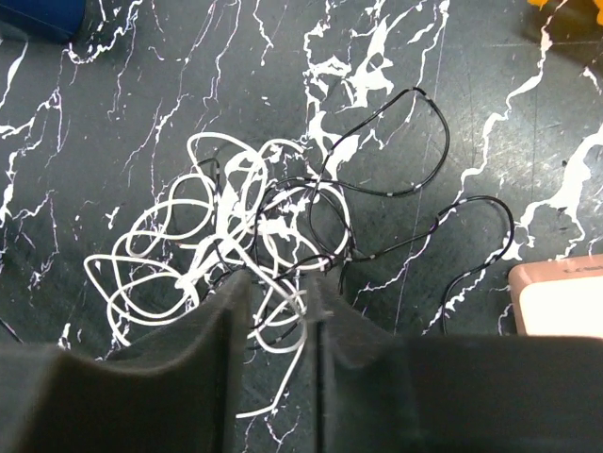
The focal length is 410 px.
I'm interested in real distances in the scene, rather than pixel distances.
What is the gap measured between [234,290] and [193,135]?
138mm

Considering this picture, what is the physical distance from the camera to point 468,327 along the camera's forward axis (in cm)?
18.2

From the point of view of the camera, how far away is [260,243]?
0.715 feet

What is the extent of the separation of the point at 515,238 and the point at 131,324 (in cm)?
22.3

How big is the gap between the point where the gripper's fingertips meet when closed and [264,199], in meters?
0.075

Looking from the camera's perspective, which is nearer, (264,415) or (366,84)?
(366,84)

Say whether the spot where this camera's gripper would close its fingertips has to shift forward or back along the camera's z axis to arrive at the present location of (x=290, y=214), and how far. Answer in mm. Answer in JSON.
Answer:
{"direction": "forward", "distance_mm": 61}

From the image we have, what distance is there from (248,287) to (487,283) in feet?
0.348

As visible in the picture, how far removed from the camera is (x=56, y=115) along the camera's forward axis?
268mm

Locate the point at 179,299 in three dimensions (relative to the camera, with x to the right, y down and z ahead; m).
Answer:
(-0.072, 0.043, 0.241)

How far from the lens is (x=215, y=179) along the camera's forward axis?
225 mm

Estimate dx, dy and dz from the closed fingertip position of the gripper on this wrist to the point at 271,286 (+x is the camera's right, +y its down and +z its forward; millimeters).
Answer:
(-6, 13, 68)

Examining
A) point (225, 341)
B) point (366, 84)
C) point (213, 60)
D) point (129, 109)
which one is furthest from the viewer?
point (129, 109)

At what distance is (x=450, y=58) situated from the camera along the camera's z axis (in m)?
0.177

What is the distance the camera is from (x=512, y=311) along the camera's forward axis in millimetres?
175

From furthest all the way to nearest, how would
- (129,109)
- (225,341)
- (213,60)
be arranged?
(129,109) > (213,60) > (225,341)

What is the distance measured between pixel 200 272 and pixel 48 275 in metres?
0.129

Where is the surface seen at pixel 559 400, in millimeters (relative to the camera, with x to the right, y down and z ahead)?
(20, 13, 31)

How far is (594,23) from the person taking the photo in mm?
158

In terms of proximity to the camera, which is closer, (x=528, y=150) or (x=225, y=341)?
(x=225, y=341)

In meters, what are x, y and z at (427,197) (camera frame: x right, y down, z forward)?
(0.057, -0.013, 0.185)

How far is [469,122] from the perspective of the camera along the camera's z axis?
0.176 meters

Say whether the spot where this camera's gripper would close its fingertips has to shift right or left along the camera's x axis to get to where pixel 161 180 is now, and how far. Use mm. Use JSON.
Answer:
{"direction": "left", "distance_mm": 73}

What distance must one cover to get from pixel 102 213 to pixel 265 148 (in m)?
0.122

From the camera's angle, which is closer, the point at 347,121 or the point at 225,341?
the point at 225,341

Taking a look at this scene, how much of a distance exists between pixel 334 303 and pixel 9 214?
0.291 m

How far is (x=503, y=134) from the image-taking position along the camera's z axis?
17.2 cm
